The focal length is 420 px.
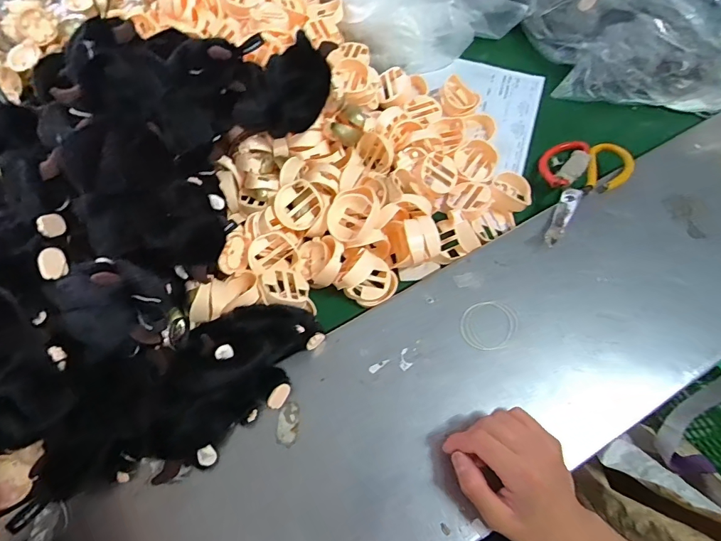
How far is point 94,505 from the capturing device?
0.377m

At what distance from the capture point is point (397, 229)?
20.06 inches

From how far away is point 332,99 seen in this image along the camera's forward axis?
1.752 feet

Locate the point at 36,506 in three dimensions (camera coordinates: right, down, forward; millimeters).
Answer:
(-277, 202, 345)

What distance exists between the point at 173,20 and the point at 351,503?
0.658 metres

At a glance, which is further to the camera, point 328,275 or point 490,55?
point 490,55

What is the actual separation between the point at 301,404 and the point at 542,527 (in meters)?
0.236

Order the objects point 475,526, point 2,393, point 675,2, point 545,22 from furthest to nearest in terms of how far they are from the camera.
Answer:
1. point 545,22
2. point 675,2
3. point 475,526
4. point 2,393

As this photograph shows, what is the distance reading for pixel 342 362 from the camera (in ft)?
1.449

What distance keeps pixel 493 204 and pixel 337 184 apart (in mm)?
208

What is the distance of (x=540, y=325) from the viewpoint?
1.531 feet

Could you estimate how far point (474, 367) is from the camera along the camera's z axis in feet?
1.463

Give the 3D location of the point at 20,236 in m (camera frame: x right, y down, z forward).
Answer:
(-0.298, -0.030, 0.359)

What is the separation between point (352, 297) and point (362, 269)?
0.037 m

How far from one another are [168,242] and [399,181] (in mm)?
302

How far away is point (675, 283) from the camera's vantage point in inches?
19.33

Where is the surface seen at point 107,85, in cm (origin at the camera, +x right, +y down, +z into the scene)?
(-23.7, -17.3, 38.8)

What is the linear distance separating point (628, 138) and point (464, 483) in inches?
26.78

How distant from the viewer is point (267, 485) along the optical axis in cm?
39.2

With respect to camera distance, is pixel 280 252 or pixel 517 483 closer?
pixel 517 483

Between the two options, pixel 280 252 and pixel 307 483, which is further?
pixel 280 252

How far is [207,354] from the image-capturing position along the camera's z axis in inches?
15.34

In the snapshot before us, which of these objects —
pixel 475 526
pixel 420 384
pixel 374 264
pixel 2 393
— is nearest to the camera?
pixel 2 393
